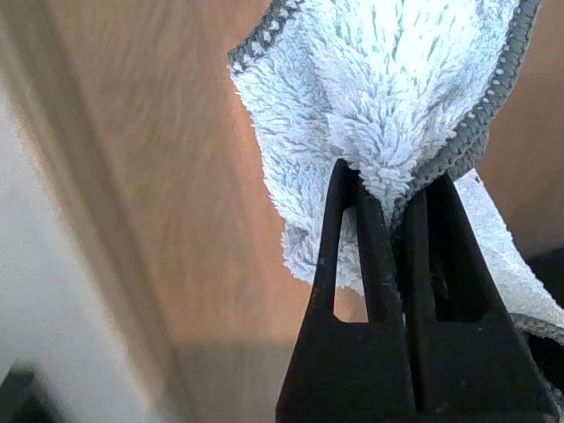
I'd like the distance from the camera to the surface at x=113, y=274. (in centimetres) 57.4
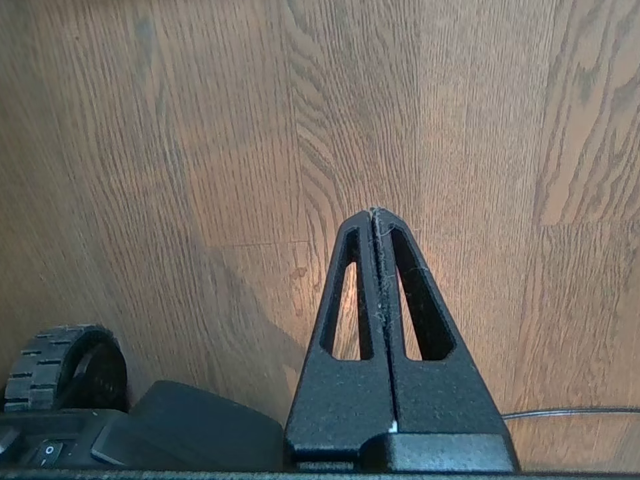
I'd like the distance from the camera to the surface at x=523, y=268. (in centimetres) 47.6
